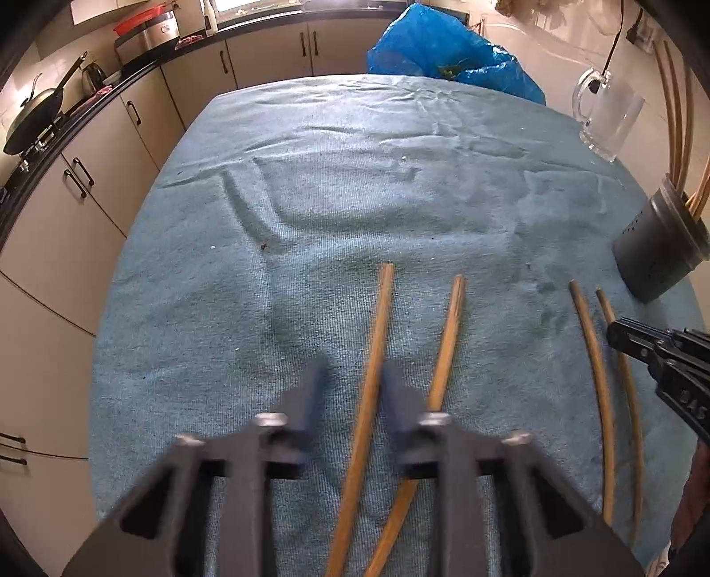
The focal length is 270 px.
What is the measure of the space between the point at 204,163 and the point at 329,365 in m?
0.217

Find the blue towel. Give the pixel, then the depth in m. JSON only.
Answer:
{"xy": [311, 187], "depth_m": 0.184}

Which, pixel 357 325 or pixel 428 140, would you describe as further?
pixel 428 140

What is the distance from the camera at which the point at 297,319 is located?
0.139 meters

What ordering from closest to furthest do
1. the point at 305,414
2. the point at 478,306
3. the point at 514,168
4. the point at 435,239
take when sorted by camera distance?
the point at 305,414 < the point at 478,306 < the point at 435,239 < the point at 514,168

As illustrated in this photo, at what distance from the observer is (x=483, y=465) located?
0.063 meters

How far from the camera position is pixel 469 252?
6.26 inches

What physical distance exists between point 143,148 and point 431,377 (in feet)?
4.213

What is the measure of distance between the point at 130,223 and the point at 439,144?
1.079 meters

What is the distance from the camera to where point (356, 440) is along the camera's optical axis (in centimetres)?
11.2

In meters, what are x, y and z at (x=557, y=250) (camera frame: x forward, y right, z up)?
(0.163, 0.156, 0.036)

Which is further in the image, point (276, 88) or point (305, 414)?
point (276, 88)

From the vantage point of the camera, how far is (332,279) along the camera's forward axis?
5.90 inches

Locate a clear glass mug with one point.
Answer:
(608,116)

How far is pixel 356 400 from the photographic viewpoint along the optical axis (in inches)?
4.77

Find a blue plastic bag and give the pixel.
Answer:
[444, 49]

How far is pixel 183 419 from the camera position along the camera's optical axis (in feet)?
0.370

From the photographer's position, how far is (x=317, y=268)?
153 millimetres

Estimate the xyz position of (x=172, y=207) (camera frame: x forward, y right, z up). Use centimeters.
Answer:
(18.0, -14.9, 7.4)

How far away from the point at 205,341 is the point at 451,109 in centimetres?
34.1
